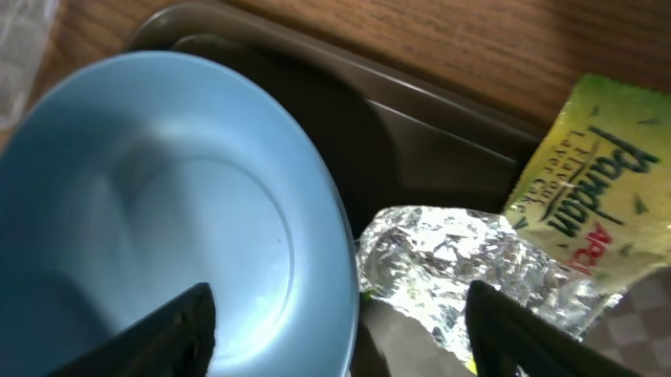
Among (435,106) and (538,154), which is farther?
(435,106)

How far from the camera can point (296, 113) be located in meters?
0.185

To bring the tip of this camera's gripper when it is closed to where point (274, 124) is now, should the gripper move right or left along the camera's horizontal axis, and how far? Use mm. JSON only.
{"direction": "left", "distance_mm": 26}

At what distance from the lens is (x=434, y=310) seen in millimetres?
160

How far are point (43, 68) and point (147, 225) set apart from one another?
5.40 inches

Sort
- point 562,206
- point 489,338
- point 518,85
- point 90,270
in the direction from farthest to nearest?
1. point 90,270
2. point 518,85
3. point 562,206
4. point 489,338

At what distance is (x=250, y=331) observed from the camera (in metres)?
0.190

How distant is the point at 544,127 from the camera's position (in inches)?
6.20

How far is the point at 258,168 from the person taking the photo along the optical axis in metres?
0.186

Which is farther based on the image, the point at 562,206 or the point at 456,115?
the point at 456,115

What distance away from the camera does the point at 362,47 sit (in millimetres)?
178

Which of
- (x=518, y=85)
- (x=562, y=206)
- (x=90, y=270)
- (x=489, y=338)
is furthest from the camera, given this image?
(x=90, y=270)

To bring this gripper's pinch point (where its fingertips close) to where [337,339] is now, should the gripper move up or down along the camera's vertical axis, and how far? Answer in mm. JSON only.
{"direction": "down", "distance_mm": 28}

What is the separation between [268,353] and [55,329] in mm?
126

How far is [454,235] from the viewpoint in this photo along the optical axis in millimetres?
151

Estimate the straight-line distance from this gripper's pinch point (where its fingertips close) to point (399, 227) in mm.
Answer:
71

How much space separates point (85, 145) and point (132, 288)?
0.090 meters

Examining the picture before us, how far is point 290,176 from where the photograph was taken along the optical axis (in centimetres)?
16.9

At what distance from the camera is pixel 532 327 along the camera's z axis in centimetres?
6.7

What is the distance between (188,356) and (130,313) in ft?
0.528

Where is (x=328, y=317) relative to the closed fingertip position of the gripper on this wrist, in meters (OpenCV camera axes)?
(-0.001, 0.024, 0.059)

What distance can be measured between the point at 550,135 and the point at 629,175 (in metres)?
0.029

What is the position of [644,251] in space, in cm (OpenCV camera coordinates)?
(11.2, 2.3, 12.2)

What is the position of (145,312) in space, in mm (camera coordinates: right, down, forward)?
(-114, 77, 206)

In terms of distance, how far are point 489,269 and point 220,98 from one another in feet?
0.493

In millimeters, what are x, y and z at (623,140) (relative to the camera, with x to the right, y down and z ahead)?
(105, -17, 122)

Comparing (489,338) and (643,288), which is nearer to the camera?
(489,338)
